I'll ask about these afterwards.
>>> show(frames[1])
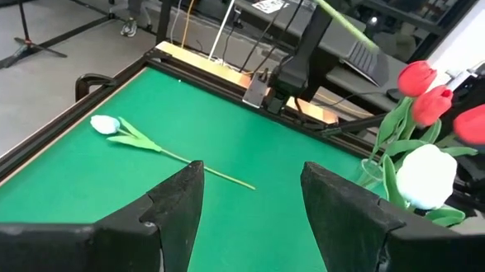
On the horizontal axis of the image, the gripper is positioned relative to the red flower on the left.
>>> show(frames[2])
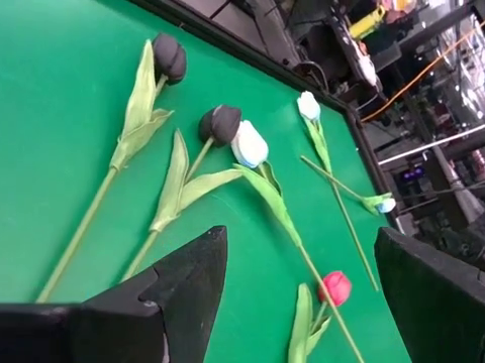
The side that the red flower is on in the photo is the right.
